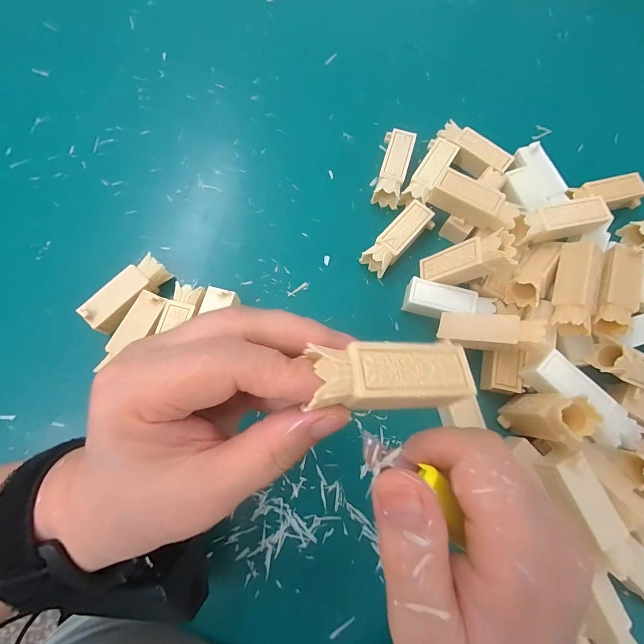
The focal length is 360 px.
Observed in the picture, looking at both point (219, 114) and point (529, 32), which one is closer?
point (219, 114)

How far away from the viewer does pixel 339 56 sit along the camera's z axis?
333 mm

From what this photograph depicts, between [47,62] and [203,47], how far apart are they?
0.454ft

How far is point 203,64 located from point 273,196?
0.153m

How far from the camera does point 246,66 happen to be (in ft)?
1.065

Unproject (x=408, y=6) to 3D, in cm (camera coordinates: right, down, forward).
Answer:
(8.5, -30.8, 34.9)

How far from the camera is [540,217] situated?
247mm

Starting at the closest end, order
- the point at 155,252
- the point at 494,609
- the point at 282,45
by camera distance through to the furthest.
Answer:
the point at 494,609
the point at 155,252
the point at 282,45

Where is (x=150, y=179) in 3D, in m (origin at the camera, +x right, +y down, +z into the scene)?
(-0.139, -0.116, 0.290)

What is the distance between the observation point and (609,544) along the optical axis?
19.0 cm

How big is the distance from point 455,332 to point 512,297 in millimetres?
48

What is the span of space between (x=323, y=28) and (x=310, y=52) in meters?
0.033

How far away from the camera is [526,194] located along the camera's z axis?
275 mm

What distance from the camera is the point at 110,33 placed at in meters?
0.331

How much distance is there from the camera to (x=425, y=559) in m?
0.106

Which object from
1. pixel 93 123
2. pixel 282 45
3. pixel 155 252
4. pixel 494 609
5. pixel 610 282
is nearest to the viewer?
pixel 494 609

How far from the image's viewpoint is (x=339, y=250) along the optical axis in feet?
0.910

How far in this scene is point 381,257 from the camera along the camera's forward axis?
25.6 cm

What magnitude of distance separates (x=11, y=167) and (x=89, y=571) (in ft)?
1.022

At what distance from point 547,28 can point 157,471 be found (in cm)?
48.9

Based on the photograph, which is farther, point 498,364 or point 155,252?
point 155,252

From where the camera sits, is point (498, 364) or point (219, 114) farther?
point (219, 114)

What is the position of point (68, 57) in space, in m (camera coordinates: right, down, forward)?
(-0.228, -0.238, 0.322)
